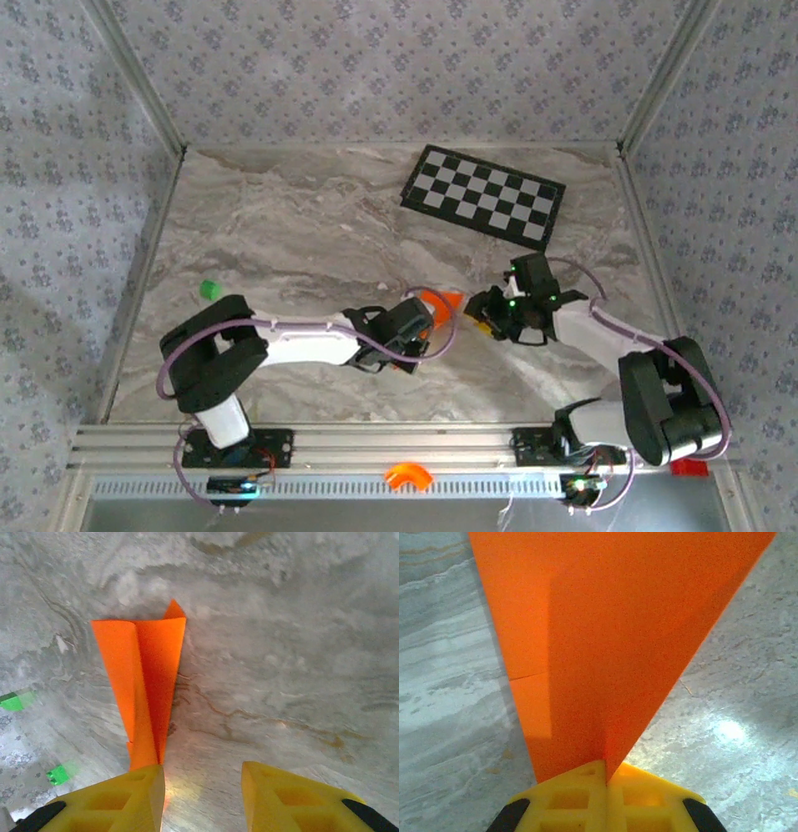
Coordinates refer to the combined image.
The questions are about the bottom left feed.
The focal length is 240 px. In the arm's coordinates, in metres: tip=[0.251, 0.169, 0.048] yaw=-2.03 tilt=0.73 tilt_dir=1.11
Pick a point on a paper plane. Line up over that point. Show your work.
Paper plane: at (144, 669)
Where the gripper would land: (251, 731)
Gap right in the picture ≈ -0.065 m
Gap up in the picture ≈ 0.019 m
Picture right, in the arm's axes = (cos(yaw), sin(yaw)) = (cos(-2.03), sin(-2.03)) = (-0.443, -0.896)
Picture up, in the arm's axes = (-sin(yaw), cos(yaw)) = (0.896, -0.443)
Move = gap right × picture right + gap up × picture up = -0.065 × (-0.443, -0.896) + 0.019 × (0.896, -0.443) = (0.046, 0.050) m
Goal = tip + move = (0.251, 0.169) + (0.046, 0.050) = (0.297, 0.219) m
Distance to move = √(0.046² + 0.050²) = 0.068 m
Lined up already (within 0.02 m)? 0.068 ≥ 0.02, so no
